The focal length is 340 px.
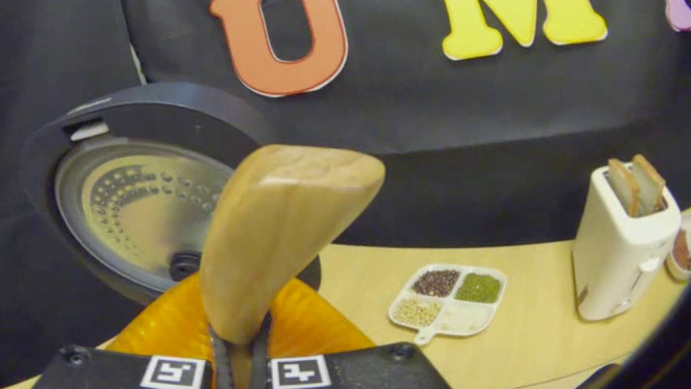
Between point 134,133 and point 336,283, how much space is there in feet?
1.649

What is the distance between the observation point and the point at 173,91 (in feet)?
0.530

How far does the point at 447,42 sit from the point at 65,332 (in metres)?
1.178

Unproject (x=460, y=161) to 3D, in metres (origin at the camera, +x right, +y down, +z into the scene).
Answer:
(0.227, -0.060, 0.619)

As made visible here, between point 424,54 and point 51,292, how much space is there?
1.054 metres

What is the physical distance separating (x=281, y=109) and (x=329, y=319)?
0.644 m

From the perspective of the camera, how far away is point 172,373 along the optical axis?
0.064 metres

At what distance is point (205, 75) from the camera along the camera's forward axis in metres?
0.715

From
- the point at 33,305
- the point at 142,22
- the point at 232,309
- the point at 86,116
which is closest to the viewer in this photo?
the point at 232,309

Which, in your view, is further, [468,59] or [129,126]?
[468,59]

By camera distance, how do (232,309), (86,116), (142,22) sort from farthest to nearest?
(142,22) > (86,116) > (232,309)

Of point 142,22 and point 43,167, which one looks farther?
point 142,22

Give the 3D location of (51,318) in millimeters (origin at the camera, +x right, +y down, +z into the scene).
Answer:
(-690, 425, 559)

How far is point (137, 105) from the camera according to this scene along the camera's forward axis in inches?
5.74

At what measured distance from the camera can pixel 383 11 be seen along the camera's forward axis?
549mm

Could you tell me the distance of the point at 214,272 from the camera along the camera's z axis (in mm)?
88

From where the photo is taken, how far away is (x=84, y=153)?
0.546 ft

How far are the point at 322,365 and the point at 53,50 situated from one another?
967 millimetres

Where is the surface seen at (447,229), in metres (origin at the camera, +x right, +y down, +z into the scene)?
(0.216, 0.086, 0.673)

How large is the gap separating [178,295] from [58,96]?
85.2 centimetres

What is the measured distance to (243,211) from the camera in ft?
0.258

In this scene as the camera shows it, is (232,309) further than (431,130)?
No

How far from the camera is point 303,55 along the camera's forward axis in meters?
0.639
